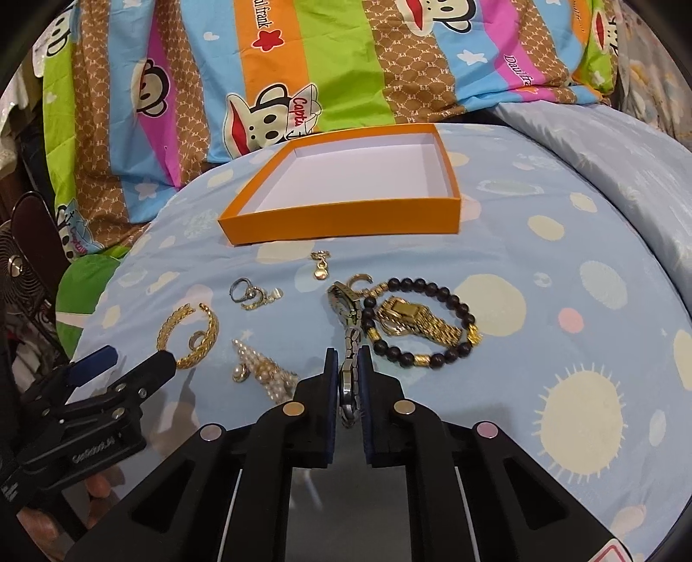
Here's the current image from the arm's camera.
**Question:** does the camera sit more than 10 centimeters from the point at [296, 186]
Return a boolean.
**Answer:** true

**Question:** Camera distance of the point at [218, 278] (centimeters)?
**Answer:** It's roughly 21.6 centimeters from the lens.

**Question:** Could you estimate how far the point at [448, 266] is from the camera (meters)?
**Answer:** Close to 0.171 meters.

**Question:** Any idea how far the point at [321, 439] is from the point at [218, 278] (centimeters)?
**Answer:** About 19.3 centimeters, straight-line.

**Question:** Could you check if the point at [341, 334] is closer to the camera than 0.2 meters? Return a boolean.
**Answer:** true

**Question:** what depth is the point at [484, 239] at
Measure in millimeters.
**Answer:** 181 millimeters or so.

